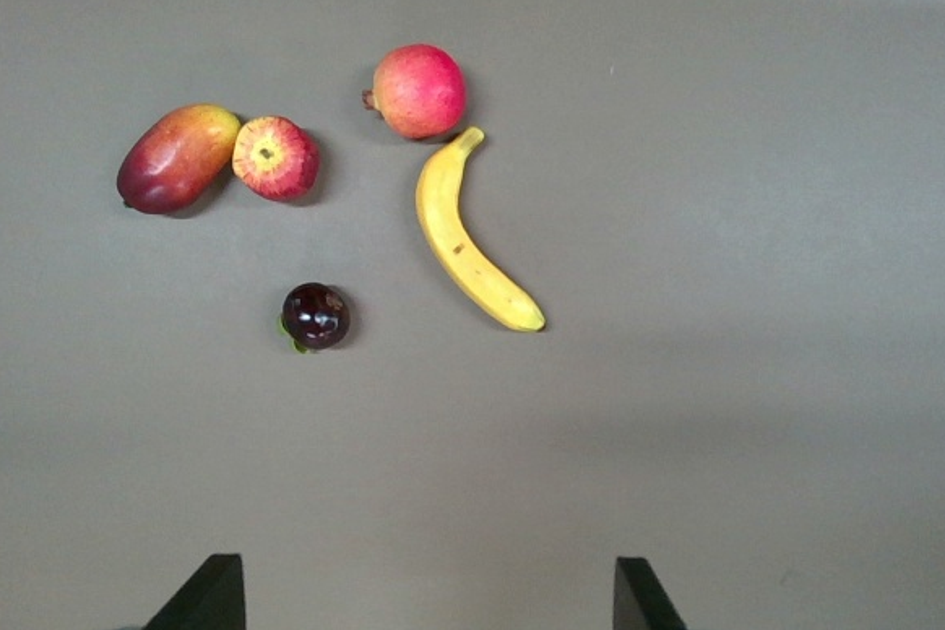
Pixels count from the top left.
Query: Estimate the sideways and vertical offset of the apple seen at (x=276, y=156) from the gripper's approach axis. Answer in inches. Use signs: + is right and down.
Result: [-5.9, -7.6]
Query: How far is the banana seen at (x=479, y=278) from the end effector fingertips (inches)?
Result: 16.4
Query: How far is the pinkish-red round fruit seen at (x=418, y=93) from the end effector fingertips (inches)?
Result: 17.3
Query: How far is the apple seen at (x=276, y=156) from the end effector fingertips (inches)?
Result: 17.7
